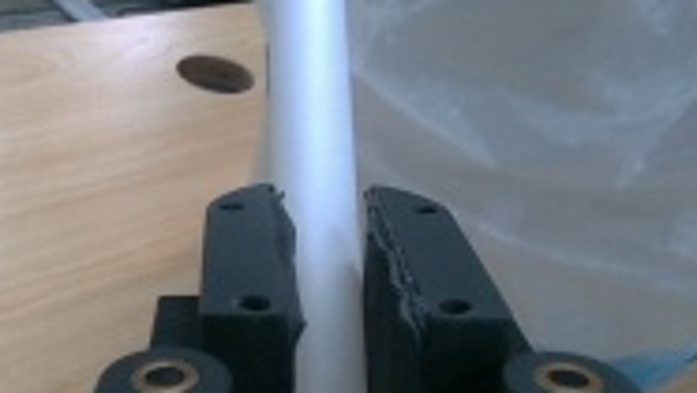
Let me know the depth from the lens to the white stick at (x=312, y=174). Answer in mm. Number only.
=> 120
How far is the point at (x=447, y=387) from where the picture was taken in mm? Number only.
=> 83
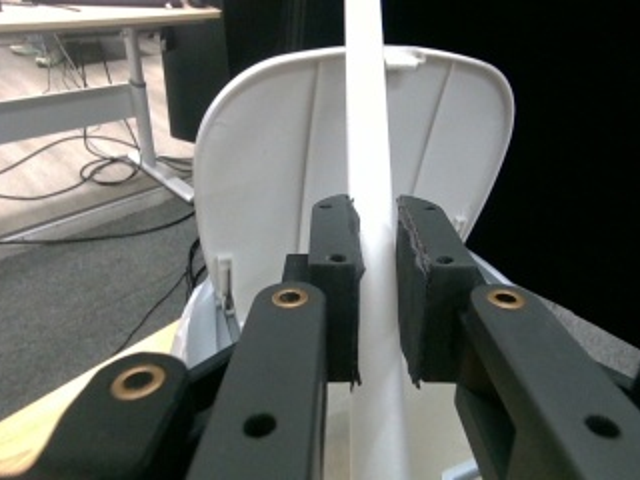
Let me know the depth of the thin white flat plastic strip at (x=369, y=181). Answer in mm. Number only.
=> 119
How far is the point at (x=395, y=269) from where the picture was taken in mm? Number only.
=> 106
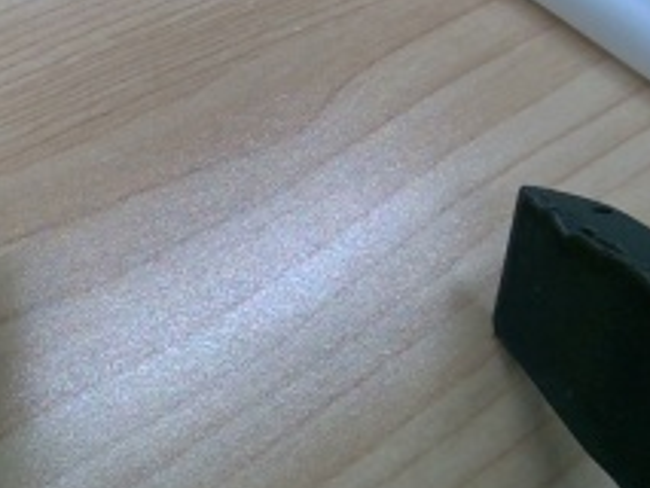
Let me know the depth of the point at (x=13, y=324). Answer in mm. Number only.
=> 95
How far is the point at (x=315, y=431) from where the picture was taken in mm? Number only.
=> 98
